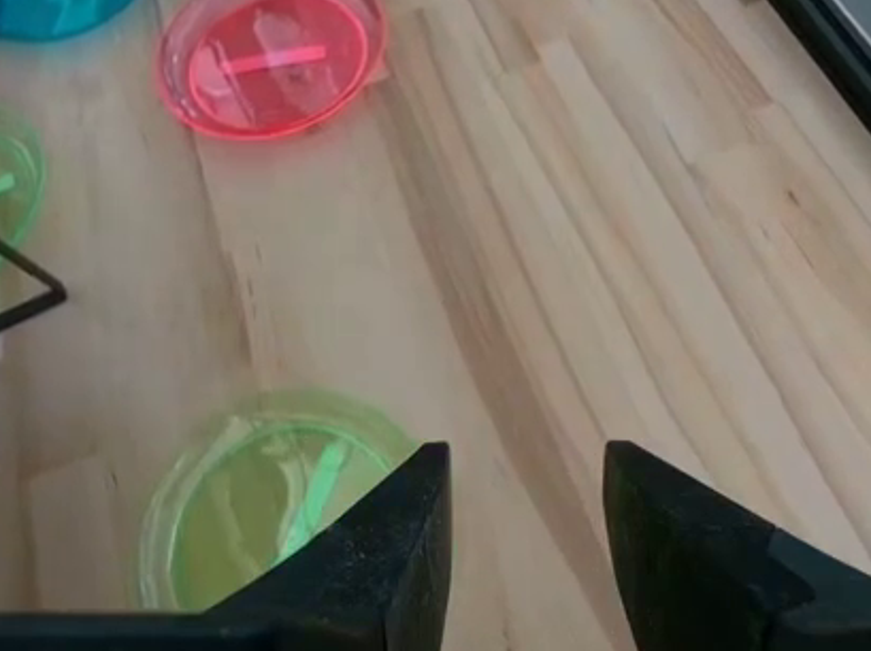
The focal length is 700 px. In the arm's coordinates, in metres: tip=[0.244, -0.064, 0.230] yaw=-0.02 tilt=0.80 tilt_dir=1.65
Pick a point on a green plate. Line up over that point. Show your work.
Green plate: at (252, 503)
Spot straight below the gripper: (541, 605)
Gap right in the picture ≈ -0.147 m
Gap up in the picture ≈ 0.050 m
Picture right, in the arm's axes = (cos(yaw), sin(yaw)) = (cos(-0.02), sin(-0.02)) = (1.000, -0.020)
Picture up, in the arm's axes = (-sin(yaw), cos(yaw)) = (0.020, 1.000)
Move = gap right × picture right + gap up × picture up = -0.147 × (1.000, -0.020) + 0.050 × (0.020, 1.000) = (-0.146, 0.053) m
New position = tip + move = (0.244, -0.064) + (-0.146, 0.053) = (0.098, -0.011) m
Distance to move = √((-0.146)² + 0.053²) = 0.155 m
Already lined up (within 0.02 m)? 0.155 ≥ 0.02, so no
